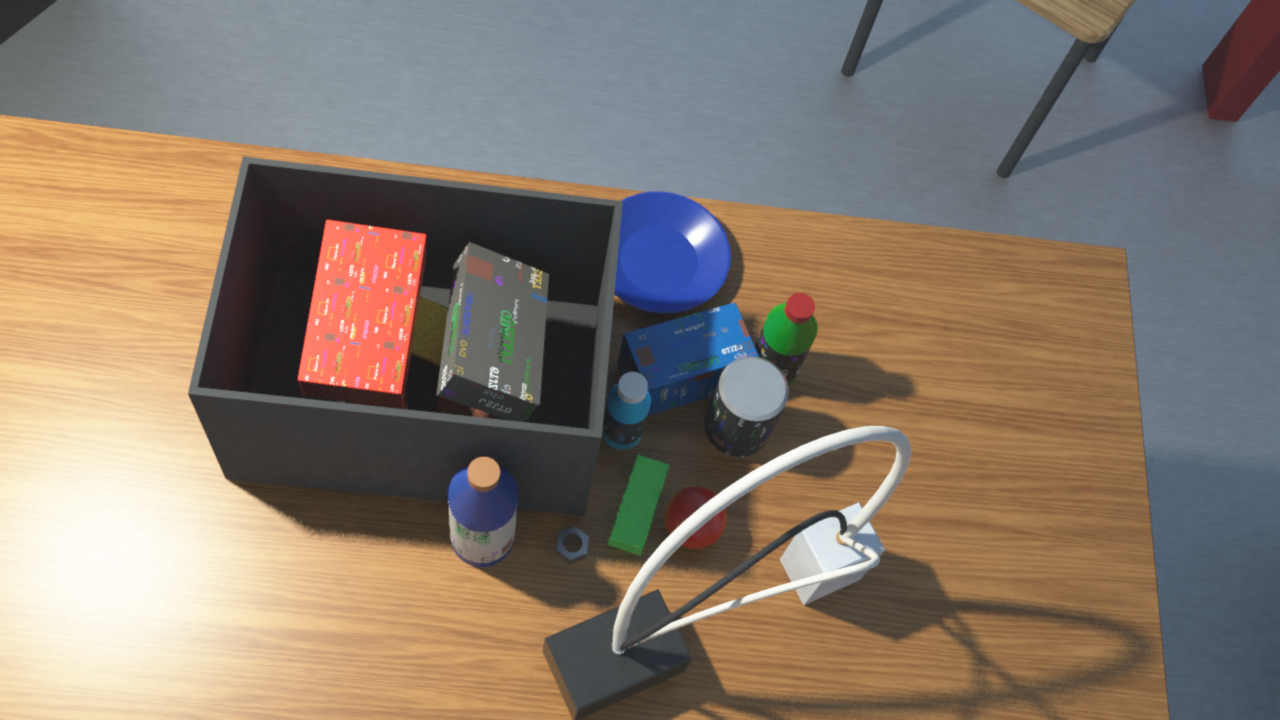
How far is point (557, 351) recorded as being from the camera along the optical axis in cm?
158.5

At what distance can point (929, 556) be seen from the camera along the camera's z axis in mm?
1531

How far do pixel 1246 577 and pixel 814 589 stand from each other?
1.416 metres

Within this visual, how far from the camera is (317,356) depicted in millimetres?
1367

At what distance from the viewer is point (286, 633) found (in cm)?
142.1

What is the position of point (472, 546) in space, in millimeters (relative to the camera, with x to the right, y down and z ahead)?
(-168, 187, 1413)

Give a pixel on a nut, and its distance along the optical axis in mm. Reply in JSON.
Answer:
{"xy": [573, 535], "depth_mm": 1487}

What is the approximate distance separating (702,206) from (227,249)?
1.862 feet

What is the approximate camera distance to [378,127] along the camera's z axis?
2.731 meters

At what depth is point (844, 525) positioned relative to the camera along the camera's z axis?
138.7 cm

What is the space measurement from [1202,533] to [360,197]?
177.4 centimetres

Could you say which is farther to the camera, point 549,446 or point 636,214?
point 636,214

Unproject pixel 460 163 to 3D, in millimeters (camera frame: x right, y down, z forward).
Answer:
(-346, -378, 2715)

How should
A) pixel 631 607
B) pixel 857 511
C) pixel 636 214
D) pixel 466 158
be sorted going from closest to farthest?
pixel 631 607 < pixel 857 511 < pixel 636 214 < pixel 466 158

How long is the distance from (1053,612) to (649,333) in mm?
529

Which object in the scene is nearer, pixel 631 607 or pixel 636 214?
pixel 631 607

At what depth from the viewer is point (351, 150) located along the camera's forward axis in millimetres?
2702

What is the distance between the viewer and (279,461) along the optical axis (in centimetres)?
142.5

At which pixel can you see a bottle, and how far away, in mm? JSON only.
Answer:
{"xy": [482, 512], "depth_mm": 1343}
